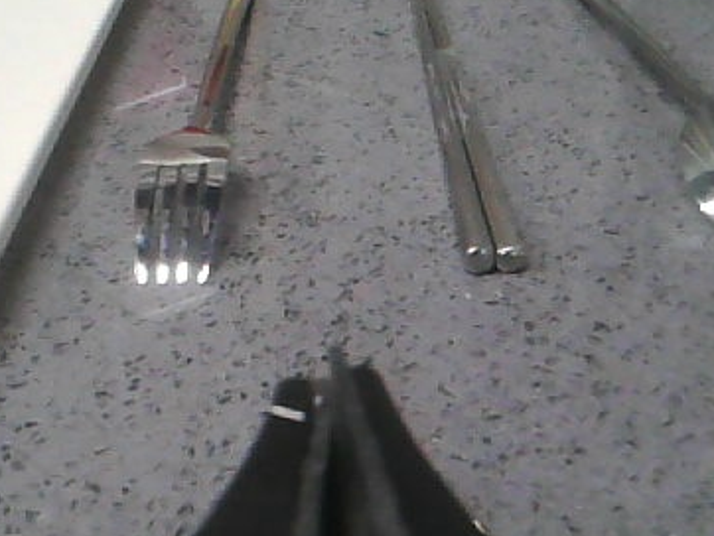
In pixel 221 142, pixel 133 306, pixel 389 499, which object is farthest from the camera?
pixel 221 142

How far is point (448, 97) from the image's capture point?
293mm

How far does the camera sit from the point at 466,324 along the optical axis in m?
0.219

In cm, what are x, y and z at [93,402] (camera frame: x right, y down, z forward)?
(-5.4, 2.8, 20.2)

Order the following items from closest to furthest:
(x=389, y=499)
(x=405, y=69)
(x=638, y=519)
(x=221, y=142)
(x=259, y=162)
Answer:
(x=389, y=499)
(x=638, y=519)
(x=221, y=142)
(x=259, y=162)
(x=405, y=69)

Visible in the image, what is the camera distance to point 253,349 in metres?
0.214

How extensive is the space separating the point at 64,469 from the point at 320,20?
21.3cm

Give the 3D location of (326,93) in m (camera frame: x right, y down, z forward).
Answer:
(-0.010, -0.056, 0.307)

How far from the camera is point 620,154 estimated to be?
0.274 m

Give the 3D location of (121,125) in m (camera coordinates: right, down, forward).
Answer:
(-0.073, -0.044, 0.294)

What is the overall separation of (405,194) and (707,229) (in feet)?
0.248

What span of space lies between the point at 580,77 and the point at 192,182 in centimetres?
14.1

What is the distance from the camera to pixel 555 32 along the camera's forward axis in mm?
338

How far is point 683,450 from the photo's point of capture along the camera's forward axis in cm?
19.0

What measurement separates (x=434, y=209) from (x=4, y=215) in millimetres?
108

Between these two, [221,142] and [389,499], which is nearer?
[389,499]

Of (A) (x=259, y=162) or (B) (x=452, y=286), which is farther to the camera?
(A) (x=259, y=162)

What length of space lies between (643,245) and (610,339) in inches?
1.45

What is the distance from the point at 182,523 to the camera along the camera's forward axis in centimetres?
17.9

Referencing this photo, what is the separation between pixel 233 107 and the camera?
11.88 inches

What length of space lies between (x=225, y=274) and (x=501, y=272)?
0.217ft

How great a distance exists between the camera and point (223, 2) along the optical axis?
36.9 cm

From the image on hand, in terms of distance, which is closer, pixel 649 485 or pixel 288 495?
pixel 288 495
